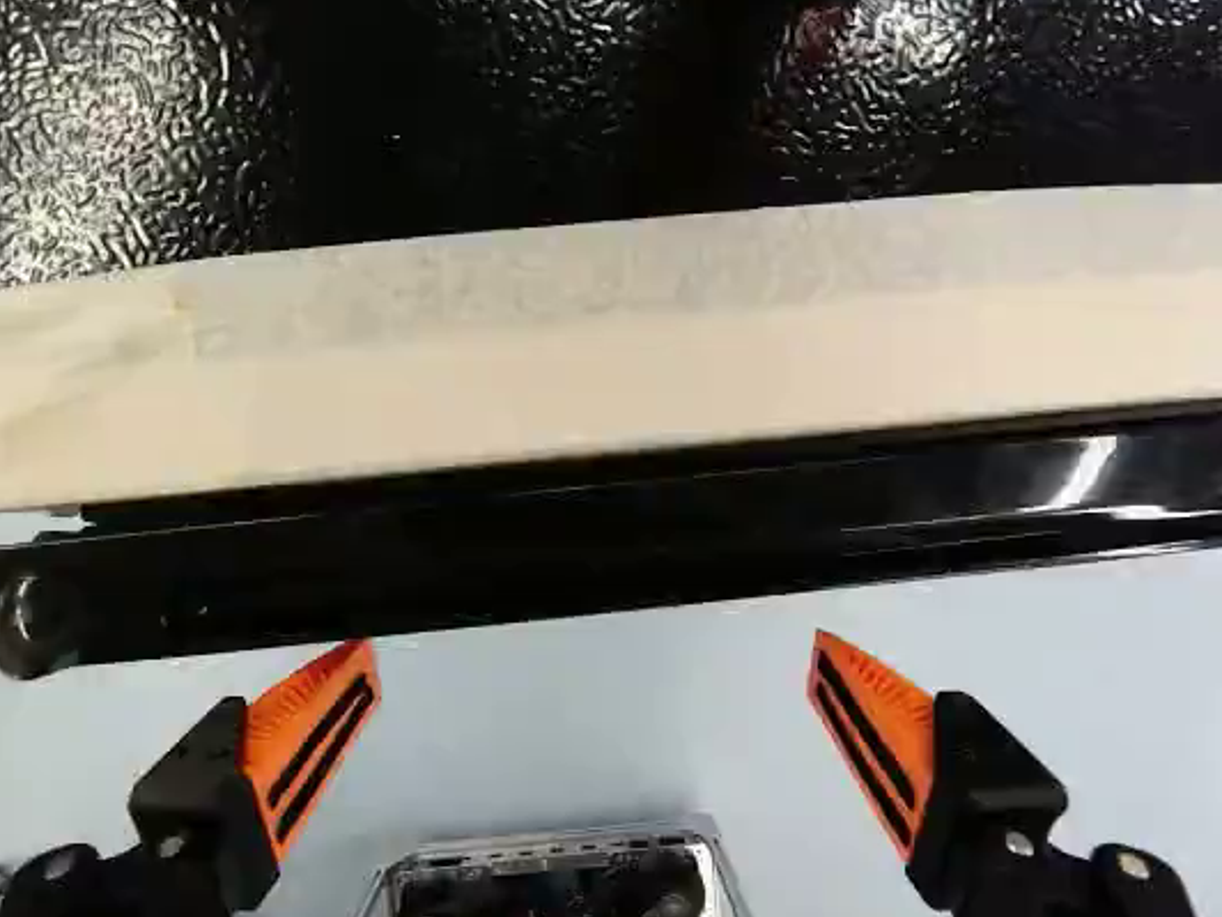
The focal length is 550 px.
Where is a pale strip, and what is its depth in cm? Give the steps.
Location: (327, 364)
Endpoints: (621, 223), (642, 447)
Apparent span = √((642 − 621)² + (447 − 223)²) = 225 px
True span ≈ 4.9 cm
Depth = focal length × true span / apparent span = 550 × 4.9 / 225 = 12.0 cm
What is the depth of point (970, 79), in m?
0.123
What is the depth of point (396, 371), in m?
0.122
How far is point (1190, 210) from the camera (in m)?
0.123
